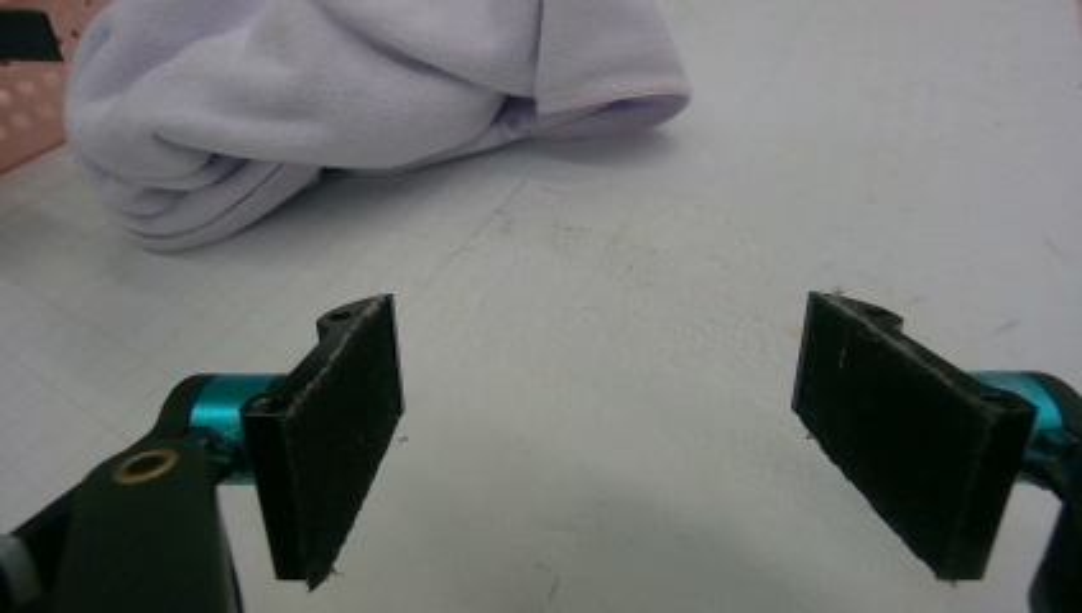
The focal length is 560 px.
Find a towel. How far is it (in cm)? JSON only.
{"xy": [236, 95], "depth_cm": 20.9}
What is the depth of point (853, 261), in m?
0.18
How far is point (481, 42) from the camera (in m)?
0.21
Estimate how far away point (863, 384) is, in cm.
8.1
